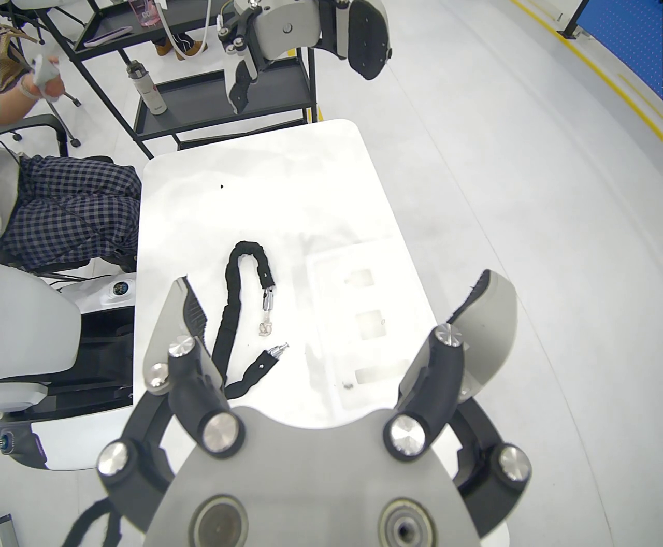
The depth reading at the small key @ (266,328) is 0.486 m.
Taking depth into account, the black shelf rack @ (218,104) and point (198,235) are 0.781 m apart.
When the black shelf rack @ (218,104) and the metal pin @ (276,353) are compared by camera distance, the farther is the black shelf rack.
